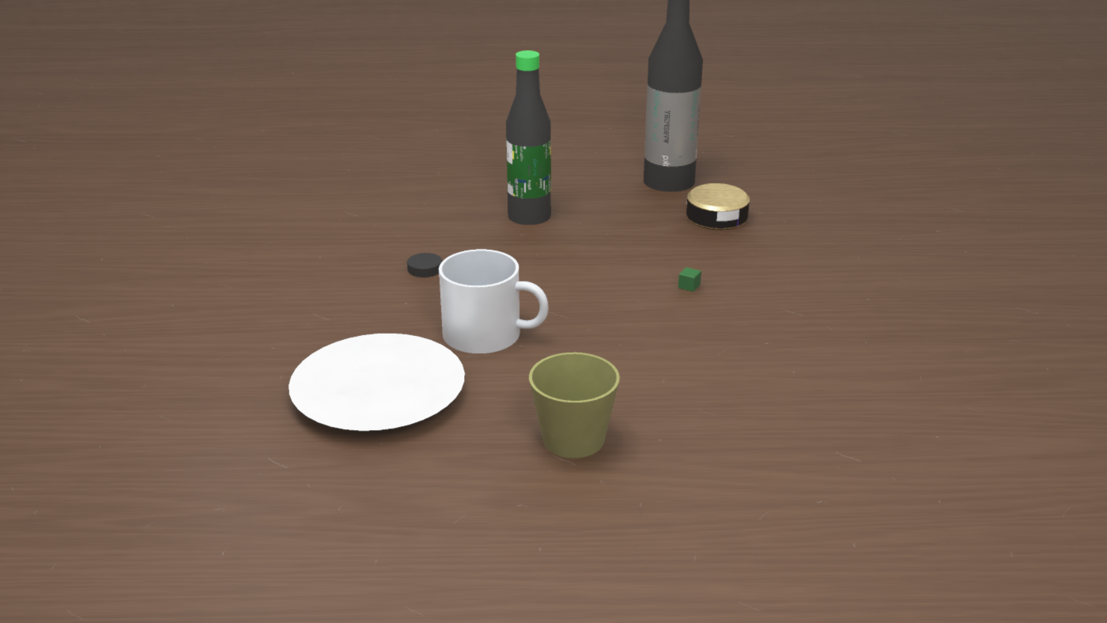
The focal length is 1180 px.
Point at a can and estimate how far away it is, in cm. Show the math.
Position in the image: (717, 206)
Edges: (686, 206), (748, 206)
Size in the image = 748 − 686 = 62 px
Physical size ≈ 8.3 cm
Depth = focal length × physical size / size in the image = 1180 × 8.3 / 62 = 158.0 cm
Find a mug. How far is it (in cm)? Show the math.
Position in the image: (484, 306)
Edges: (491, 249), (496, 350)
Size in the image = √((496 − 491)² + (350 − 249)²) = 101 px
Physical size ≈ 12.1 cm
Depth = focal length × physical size / size in the image = 1180 × 12.1 / 101 = 141.4 cm
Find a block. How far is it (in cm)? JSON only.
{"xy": [689, 279], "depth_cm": 145.0}
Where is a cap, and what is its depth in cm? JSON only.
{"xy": [424, 265], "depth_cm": 149.2}
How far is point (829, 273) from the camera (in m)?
1.497
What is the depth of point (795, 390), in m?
1.271
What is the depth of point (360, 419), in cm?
121.4
